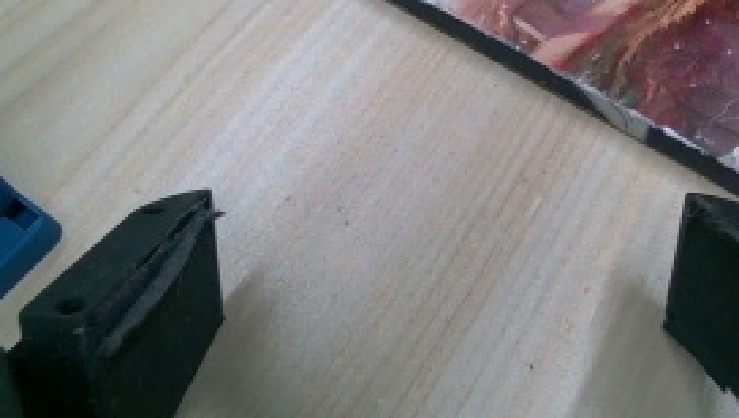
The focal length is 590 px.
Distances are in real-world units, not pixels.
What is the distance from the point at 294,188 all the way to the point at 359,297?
26 mm

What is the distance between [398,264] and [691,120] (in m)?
0.064

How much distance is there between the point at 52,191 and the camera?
4.61 inches

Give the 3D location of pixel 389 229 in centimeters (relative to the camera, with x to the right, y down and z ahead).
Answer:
(0.4, 0.4, 11.1)

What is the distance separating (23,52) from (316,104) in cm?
6.8

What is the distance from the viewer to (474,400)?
0.315 ft

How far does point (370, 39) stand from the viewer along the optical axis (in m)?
0.133

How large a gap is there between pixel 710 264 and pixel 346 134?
2.77 inches

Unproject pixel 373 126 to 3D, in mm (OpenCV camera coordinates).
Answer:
(1, -17, 122)

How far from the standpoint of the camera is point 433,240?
0.109 meters

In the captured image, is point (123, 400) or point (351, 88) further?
point (351, 88)

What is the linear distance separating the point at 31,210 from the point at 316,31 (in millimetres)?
69

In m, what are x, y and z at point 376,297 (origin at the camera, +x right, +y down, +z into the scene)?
(0.001, 0.016, 0.105)

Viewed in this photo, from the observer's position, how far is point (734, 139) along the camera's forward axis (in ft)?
0.362

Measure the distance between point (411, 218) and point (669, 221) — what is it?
0.049 m

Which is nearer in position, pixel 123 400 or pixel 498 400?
pixel 123 400

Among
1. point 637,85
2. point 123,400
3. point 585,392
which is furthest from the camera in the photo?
point 637,85

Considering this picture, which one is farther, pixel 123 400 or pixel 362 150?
pixel 362 150

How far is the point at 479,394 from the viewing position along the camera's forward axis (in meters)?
0.096

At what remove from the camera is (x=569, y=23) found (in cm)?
12.3

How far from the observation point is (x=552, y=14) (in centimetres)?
12.5

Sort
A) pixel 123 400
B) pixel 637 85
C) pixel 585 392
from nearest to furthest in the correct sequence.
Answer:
pixel 123 400 → pixel 585 392 → pixel 637 85

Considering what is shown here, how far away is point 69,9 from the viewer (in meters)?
0.140
